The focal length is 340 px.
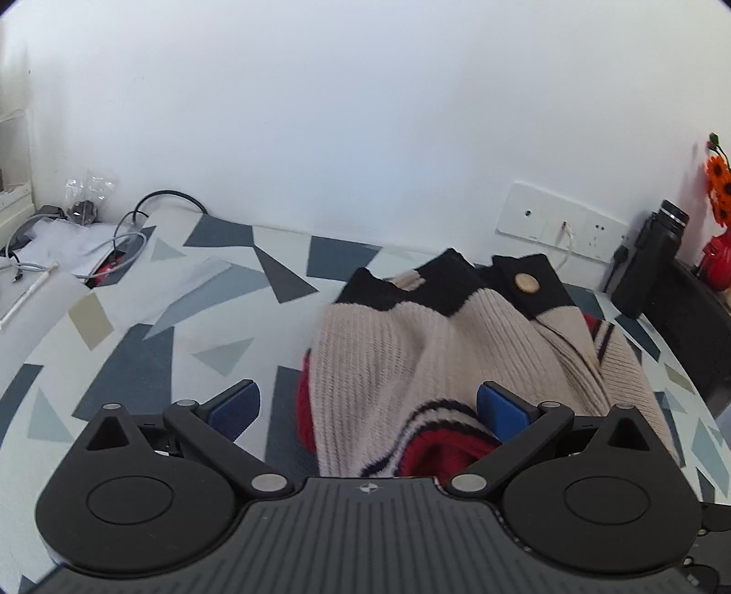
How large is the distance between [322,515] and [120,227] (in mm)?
587

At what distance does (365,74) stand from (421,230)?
265 millimetres

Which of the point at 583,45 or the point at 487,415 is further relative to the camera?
the point at 583,45

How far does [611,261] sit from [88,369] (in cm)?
90.2

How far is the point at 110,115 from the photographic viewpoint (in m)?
0.395

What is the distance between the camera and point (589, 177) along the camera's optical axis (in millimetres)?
505

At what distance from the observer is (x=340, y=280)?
0.451 metres

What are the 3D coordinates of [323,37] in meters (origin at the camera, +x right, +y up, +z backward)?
(-0.059, 0.368, -0.381)

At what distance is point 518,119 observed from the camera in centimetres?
45.3

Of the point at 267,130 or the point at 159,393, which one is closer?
the point at 159,393

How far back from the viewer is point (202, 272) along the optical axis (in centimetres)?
41.2

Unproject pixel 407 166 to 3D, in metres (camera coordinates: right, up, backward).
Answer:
(0.064, 0.199, -0.496)

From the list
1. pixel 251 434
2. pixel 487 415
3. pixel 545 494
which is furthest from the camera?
pixel 251 434

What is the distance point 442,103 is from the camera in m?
0.442

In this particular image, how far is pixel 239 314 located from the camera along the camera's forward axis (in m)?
0.361

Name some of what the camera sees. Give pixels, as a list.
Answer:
- cardigan (412, 346)
- red vase (717, 264)

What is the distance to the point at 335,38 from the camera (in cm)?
38.3

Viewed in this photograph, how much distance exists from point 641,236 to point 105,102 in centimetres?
104.4
